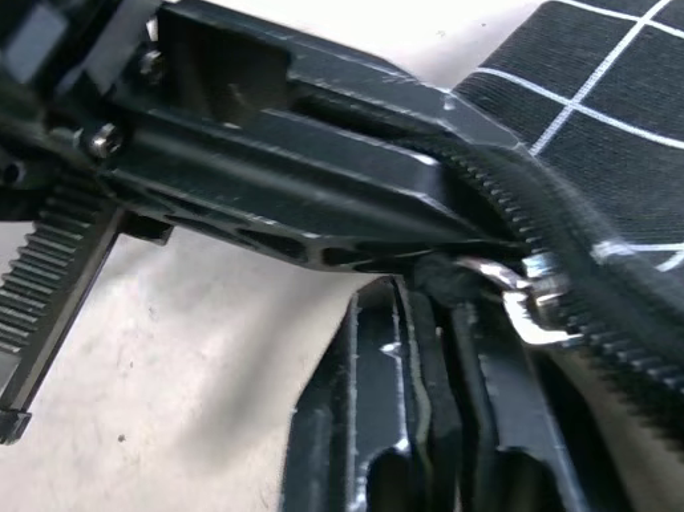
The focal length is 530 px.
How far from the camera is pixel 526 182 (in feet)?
0.229

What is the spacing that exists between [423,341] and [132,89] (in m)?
0.057

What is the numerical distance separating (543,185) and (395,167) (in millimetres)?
20

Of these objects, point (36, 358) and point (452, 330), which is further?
point (36, 358)

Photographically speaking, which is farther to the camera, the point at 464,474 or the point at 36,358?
the point at 36,358

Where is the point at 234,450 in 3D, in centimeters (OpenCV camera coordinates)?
(-2.3, 4.1, 11.4)

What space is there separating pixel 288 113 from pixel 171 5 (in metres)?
0.028

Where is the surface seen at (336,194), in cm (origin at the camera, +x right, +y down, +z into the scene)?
(-0.1, -0.9, 7.3)

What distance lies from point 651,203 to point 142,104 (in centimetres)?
8.9

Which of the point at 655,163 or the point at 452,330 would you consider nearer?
the point at 452,330

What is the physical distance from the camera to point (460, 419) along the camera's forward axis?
0.063 metres

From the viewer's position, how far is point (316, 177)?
7.2cm

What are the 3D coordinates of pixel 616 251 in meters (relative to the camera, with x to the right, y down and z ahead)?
(0.035, -0.001, 0.066)

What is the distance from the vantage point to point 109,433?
12.3cm

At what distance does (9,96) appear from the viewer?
70 millimetres

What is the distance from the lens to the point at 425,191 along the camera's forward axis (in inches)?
2.72

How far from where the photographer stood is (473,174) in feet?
0.229

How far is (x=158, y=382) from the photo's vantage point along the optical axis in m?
0.126

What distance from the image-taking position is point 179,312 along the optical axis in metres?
0.132

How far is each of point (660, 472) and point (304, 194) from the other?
57 mm
